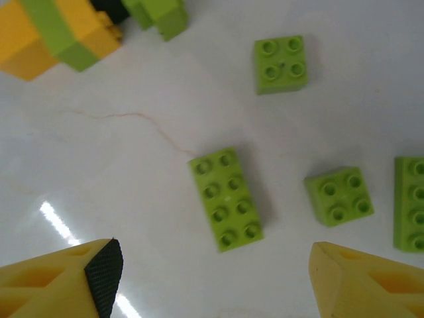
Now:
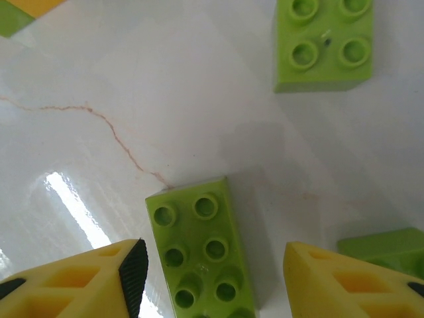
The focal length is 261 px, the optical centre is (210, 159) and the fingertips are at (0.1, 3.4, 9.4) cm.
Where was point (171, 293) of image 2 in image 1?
[209, 215]
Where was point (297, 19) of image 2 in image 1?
[266, 54]
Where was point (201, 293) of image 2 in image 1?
[227, 212]
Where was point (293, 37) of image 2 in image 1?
[264, 63]
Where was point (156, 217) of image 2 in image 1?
[197, 170]
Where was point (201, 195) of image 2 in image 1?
[222, 154]
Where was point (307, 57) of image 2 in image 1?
[273, 74]
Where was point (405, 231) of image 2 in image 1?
[343, 168]
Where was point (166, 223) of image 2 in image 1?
[203, 172]
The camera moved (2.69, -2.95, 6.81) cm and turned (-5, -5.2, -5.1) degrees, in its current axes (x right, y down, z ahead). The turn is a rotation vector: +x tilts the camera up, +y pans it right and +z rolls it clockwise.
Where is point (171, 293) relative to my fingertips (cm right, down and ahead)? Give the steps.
In image 1: (209, 215)
Lens distortion: small
Corrected for the turn = (209, 215) rotated by (5, 5.2, 5.1) degrees = (229, 192)
Shift in y = 192 - 293 = -101 px
Pixels from centre = 192 - 159 = 33 px
Depth = (focal length × move down - pixels from centre × move ahead) / shift = (261 × (-2.95) - 33 × 6.81) / (-101) = (-769.95 - 224.73) / (-101) = -994.68 / (-101) = 9.8 cm
Right of the camera = (x - centre x) × depth / focal length = (171 - 210) × 9.8 / 261 = -1.5 cm
Down from the camera = (y - centre y) × depth / focal length = (293 - 159) × 9.8 / 261 = 5.0 cm
Offset = (right, down, depth) - fingertips = (-1.5, 5.0, 9.8) - (0.1, 3.4, 9.4) = (-1.6, 1.6, 0.4) cm
Between the fingers? maybe
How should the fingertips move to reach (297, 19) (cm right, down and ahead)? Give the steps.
In image 1: (266, 54)
Lens distortion: small, but the point shifts too little to triangulate reliably
Estimated depth ≈ 8.6 cm
Right of the camera = (x - centre x) × depth / focal length = (297 - 210) × 8.6 / 261 = 2.9 cm
Down from the camera = (y - centre y) × depth / focal length = (19 - 159) × 8.6 / 261 = -4.6 cm
Offset = (right, down, depth) - fingertips = (2.9, -4.6, 8.6) - (0.1, 3.4, 9.4) = (2.8, -8.0, -0.8) cm
Between the fingers? no
